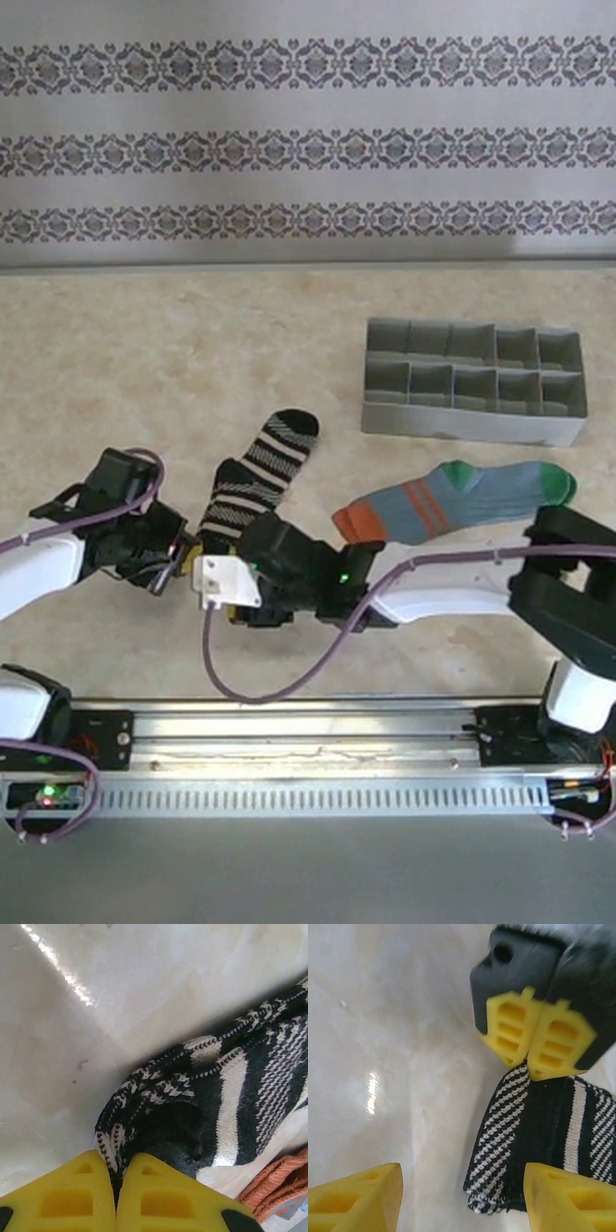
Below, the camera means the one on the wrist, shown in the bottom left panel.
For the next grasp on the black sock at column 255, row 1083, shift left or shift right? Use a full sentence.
The lateral correction needed for the black sock at column 255, row 1083 is to the right.
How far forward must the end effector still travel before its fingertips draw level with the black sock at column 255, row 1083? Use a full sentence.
In the gripper's forward direction, the gap from the tips to the black sock at column 255, row 1083 measures 3.1 centimeters.
